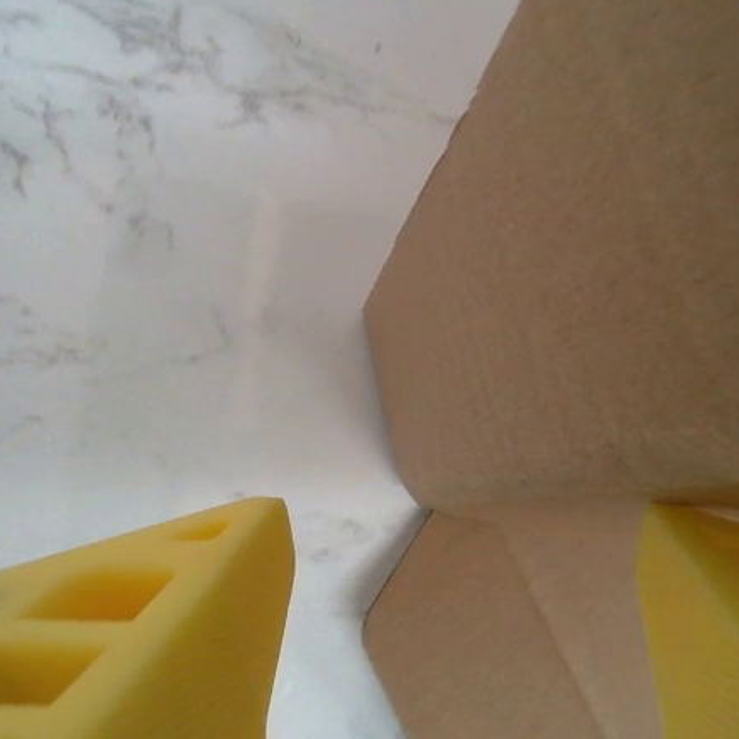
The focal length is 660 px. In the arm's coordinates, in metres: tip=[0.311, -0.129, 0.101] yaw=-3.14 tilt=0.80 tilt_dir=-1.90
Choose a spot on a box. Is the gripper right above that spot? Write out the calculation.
Box: pixel (694, 264)
Spot straight below the gripper: (363, 511)
Offset right in the picture ≈ 0.012 m
Offset up in the picture ≈ 0.031 m
Picture right, in the arm's axes = (cos(yaw), sin(yaw)) = (cos(-3.14), sin(-3.14)) = (-1.000, -0.002)
Picture up, in the arm's axes = (-sin(yaw), cos(yaw)) = (0.002, -1.000)
Move = offset right · picture right + offset up · picture up = 0.012 · (-1.000, -0.002) + 0.031 · (0.002, -1.000) = (-0.012, -0.031) m
Goal = tip + move = (0.311, -0.129) + (-0.012, -0.031) = (0.299, -0.160) m
Length of the move = √((-0.012)² + (-0.031)²) = 0.033 m
Lined up (within 0.02 m)? 0.033 ≥ 0.02, so no
